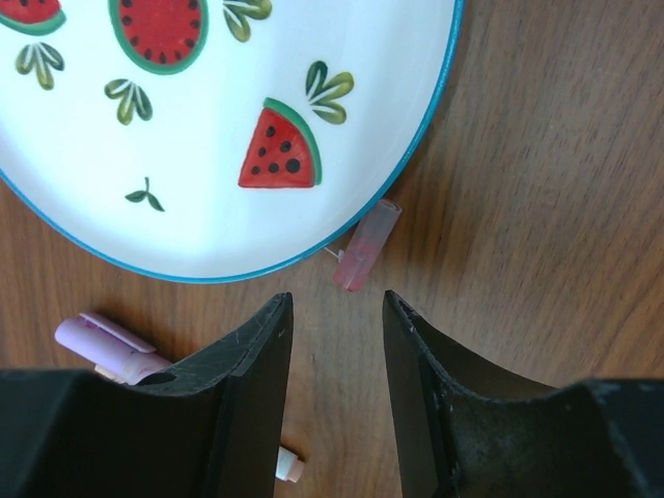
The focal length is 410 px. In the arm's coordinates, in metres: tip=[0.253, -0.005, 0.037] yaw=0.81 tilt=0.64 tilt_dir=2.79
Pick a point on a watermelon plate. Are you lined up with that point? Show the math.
Watermelon plate: pixel (92, 166)
Spot straight below the gripper: (347, 288)
Error right in the picture ≈ -0.115 m
Error up in the picture ≈ 0.047 m
Picture right, in the arm's axes = (cos(yaw), sin(yaw)) = (cos(0.81), sin(0.81)) = (0.689, 0.724)
Picture up, in the arm's axes = (-sin(yaw), cos(yaw)) = (-0.724, 0.689)
Move = error right × picture right + error up × picture up = -0.115 × (0.689, 0.724) + 0.047 × (-0.724, 0.689) = (-0.113, -0.051) m
New position = tip + move = (0.253, -0.005) + (-0.113, -0.051) = (0.140, -0.056) m
Length of the move = √((-0.113)² + (-0.051)²) = 0.124 m
Lined up (within 0.02 m)? 0.124 ≥ 0.02, so no
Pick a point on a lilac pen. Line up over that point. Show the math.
Lilac pen: pixel (104, 342)
Spot straight below the gripper: (347, 288)
Error right in the picture ≈ -0.120 m
Error up in the picture ≈ -0.038 m
Picture right, in the arm's axes = (cos(yaw), sin(yaw)) = (cos(0.81), sin(0.81)) = (0.689, 0.724)
Picture up, in the arm's axes = (-sin(yaw), cos(yaw)) = (-0.724, 0.689)
Move = error right × picture right + error up × picture up = -0.120 × (0.689, 0.724) + (-0.038) × (-0.724, 0.689) = (-0.055, -0.113) m
New position = tip + move = (0.253, -0.005) + (-0.055, -0.113) = (0.198, -0.118) m
Length of the move = √((-0.055)² + (-0.113)²) = 0.126 m
Lined up before moving (within 0.02 m)? 0.126 ≥ 0.02, so no
